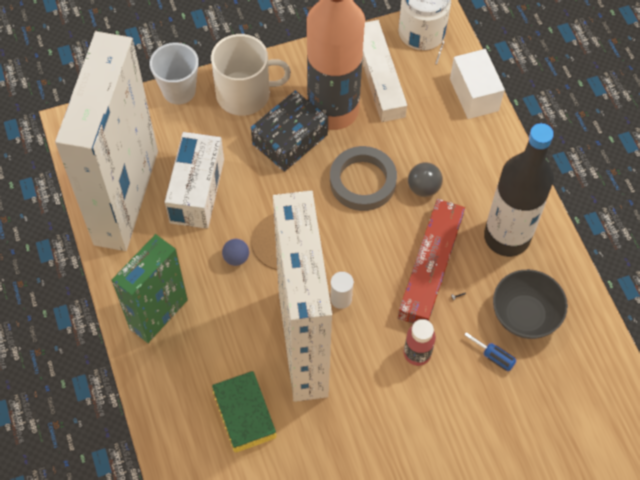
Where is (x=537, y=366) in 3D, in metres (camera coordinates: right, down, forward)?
(0.327, 0.190, 1.691)

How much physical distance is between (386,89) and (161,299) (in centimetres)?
53.5

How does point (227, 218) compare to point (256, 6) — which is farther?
point (256, 6)

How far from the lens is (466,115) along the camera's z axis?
6.217 feet

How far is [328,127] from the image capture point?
187.6cm

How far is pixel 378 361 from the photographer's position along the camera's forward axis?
1.692 metres

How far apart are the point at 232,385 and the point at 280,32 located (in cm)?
168.5

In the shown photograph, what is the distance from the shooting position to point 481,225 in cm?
180.1

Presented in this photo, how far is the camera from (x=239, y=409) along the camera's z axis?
5.330 feet

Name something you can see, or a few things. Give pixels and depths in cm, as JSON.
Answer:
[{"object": "box", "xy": [431, 262], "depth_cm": 172.9}, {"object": "bottle", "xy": [419, 343], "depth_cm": 162.6}]

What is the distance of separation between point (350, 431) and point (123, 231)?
0.464 metres

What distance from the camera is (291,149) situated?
5.913ft

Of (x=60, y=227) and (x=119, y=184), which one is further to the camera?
(x=60, y=227)

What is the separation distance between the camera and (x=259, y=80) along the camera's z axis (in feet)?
5.995

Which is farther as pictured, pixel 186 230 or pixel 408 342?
pixel 186 230

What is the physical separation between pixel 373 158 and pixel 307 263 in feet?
1.481

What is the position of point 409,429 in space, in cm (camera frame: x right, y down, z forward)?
(13.1, 27.7, 164.4)

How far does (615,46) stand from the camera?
311.6 cm
